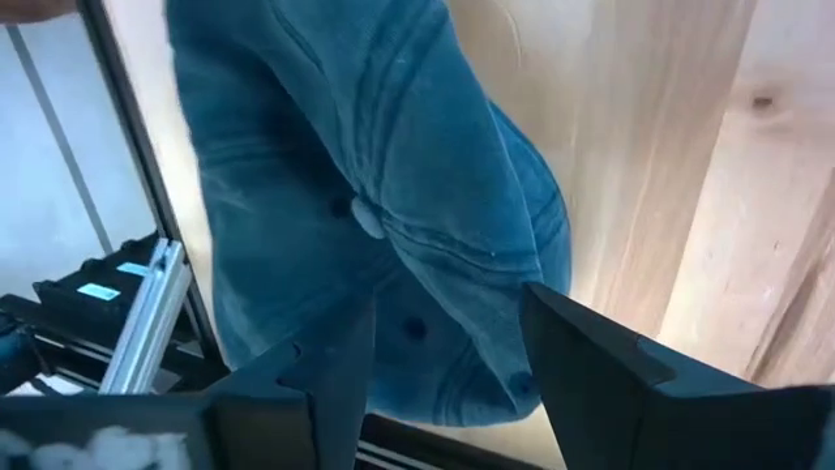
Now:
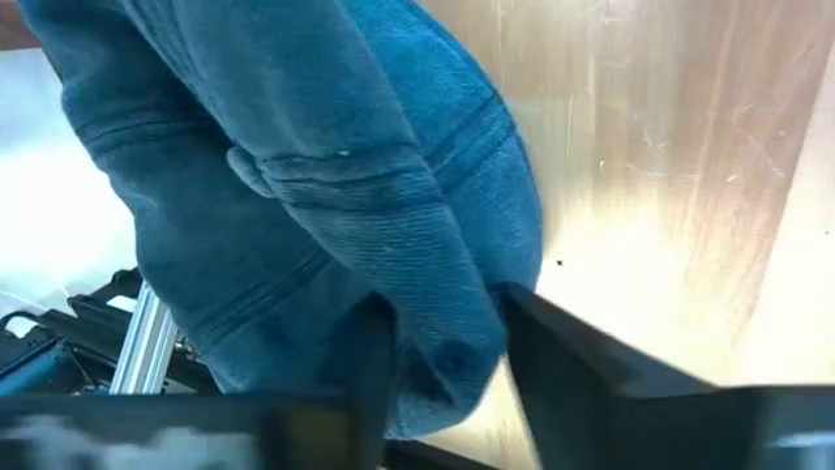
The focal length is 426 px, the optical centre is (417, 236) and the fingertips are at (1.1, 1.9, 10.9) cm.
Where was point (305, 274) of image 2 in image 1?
[367, 285]
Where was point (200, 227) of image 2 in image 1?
[283, 234]
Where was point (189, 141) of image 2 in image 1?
[282, 163]
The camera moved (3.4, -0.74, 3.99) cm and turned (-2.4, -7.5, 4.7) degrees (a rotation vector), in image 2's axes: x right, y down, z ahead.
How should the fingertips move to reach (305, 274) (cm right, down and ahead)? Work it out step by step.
Same point in image 1: (367, 285)
Lens distortion: small
With the camera's turn undone = (367, 285) rotated by (2.4, 7.5, -4.7) degrees = (426, 268)
Parallax in x = 426 − 305 = 121 px
Pixels from centre = 426 − 417 = 9 px
Depth = (focal length × move right − pixels from centre × move ahead) / parallax = (426 × 3.4 − 9 × 3.99) / 121 = (1448.4 − 35.91) / 121 = 1412.49 / 121 = 11.7 cm
Right of the camera = (x − centre x) × depth / focal length = (305 − 417) × 11.7 / 426 = -3.1 cm
Down from the camera = (y − centre y) × depth / focal length = (274 − 236) × 11.7 / 426 = 1.0 cm
Offset = (right, down, depth) − fingertips = (-3.1, 1.0, 11.7) − (1.1, 1.9, 10.9) = (-4.2, -0.9, 0.8) cm
Between the fingers? maybe
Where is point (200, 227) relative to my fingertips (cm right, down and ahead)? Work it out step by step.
Same point in image 1: (283, 234)
Lens distortion: small
With the camera's turn undone = (283, 234) rotated by (2.4, 7.5, -4.7) degrees = (342, 225)
Parallax in x = 342 − 200 = 142 px
Pixels from centre = 342 − 417 = -75 px
Depth = (focal length × move right − pixels from centre × move ahead) / parallax = (426 × 3.4 − (-75) × 3.99) / 142 = (1448.4 − (-299.25)) / 142 = 1747.65 / 142 = 12.3 cm
Right of the camera = (x − centre x) × depth / focal length = (200 − 417) × 12.3 / 426 = -6.3 cm
Down from the camera = (y − centre y) × depth / focal length = (227 − 236) × 12.3 / 426 = -0.3 cm
Offset = (right, down, depth) − fingertips = (-6.3, -0.3, 12.3) − (1.1, 1.9, 10.9) = (-7.4, -2.2, 1.4) cm
Between the fingers? no
